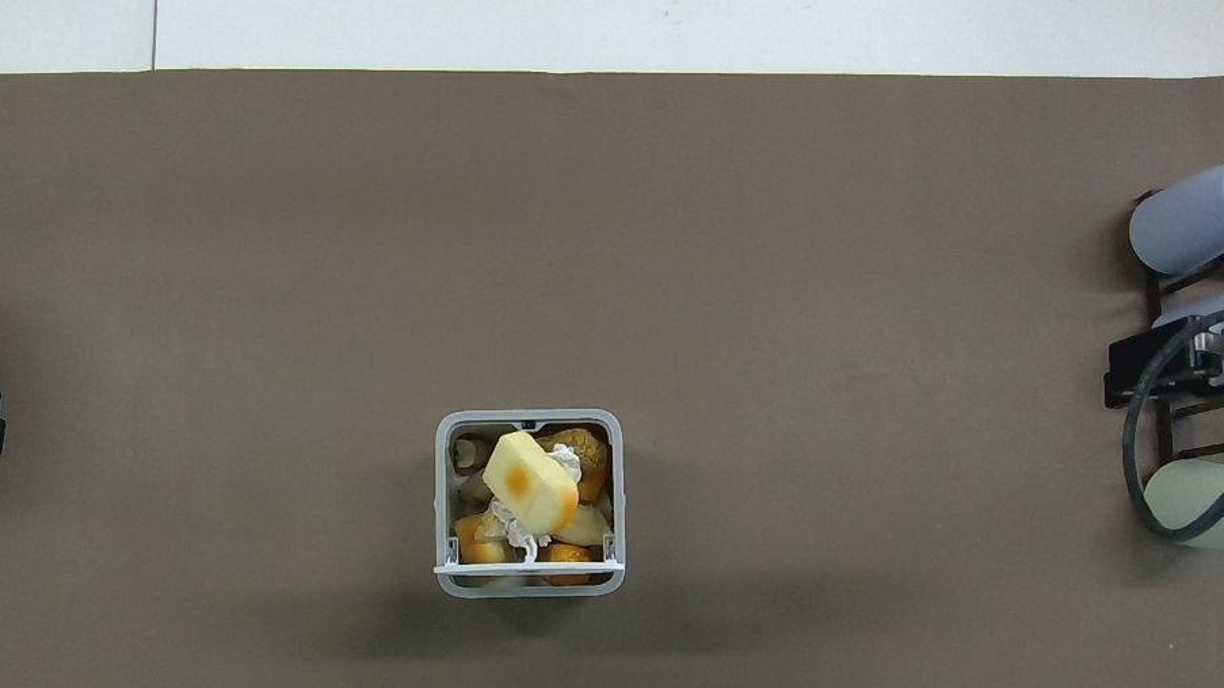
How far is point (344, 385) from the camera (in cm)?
86.7
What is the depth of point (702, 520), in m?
0.849
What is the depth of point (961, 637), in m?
0.842
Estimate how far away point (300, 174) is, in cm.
88.8
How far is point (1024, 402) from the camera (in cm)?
86.2
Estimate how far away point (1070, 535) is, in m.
0.848
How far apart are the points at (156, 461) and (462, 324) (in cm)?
30.9
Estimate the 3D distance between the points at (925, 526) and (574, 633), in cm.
33.6
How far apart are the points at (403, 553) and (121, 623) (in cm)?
26.1
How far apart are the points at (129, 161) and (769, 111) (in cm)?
61.5
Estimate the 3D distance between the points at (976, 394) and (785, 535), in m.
0.222
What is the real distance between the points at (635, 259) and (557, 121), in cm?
15.4
